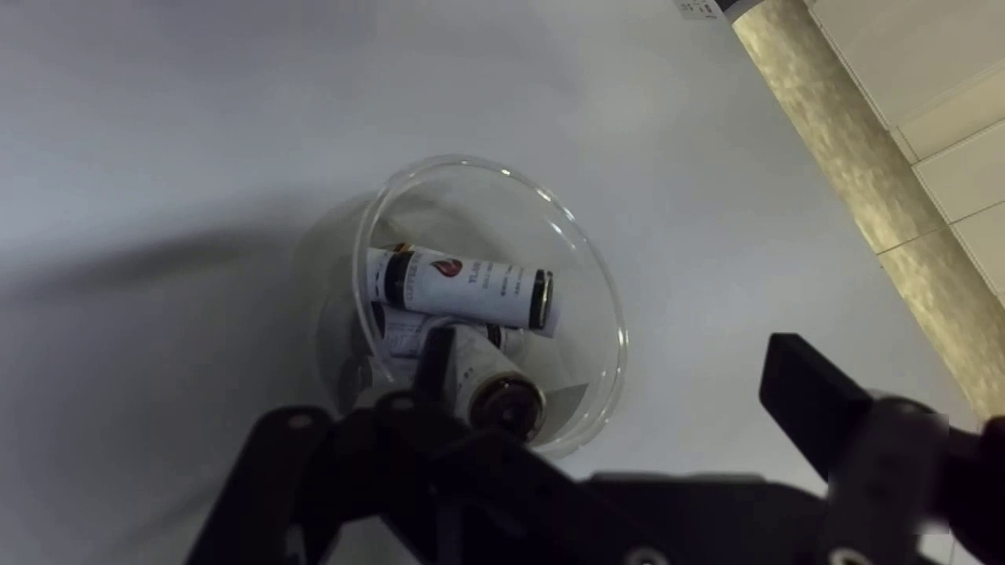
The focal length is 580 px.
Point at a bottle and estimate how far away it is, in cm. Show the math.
Location: (427, 281)
Edges: (456, 315), (466, 258)
Apparent size = √((466 - 456)² + (315 - 258)²) = 58 px
True size ≈ 2.3 cm
Depth = focal length × true size / apparent size = 580 × 2.3 / 58 = 23.0 cm
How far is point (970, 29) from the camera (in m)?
2.95
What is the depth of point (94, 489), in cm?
17.7
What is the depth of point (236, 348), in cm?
21.8
